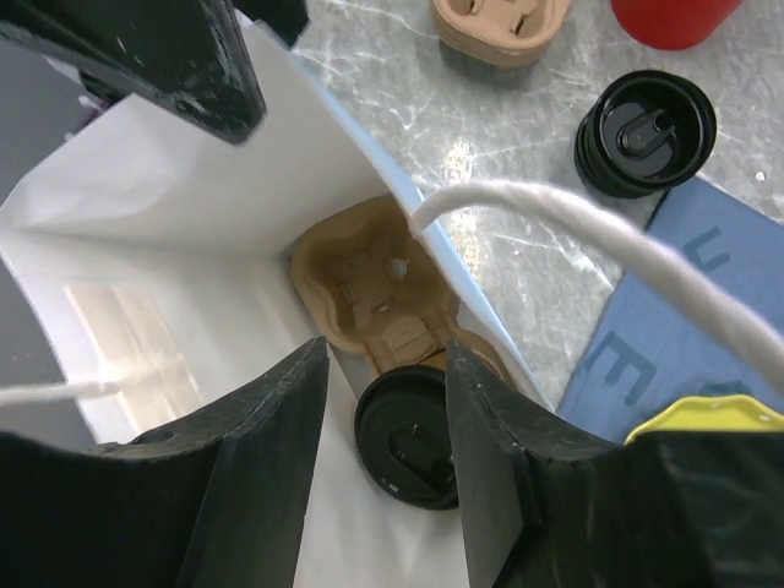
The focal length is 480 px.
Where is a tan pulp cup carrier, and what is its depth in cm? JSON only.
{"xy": [485, 30], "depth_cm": 36.7}
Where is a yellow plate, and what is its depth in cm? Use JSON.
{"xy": [739, 410], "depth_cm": 39.2}
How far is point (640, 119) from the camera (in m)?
0.365
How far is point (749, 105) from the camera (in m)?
0.433
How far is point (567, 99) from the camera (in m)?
0.431
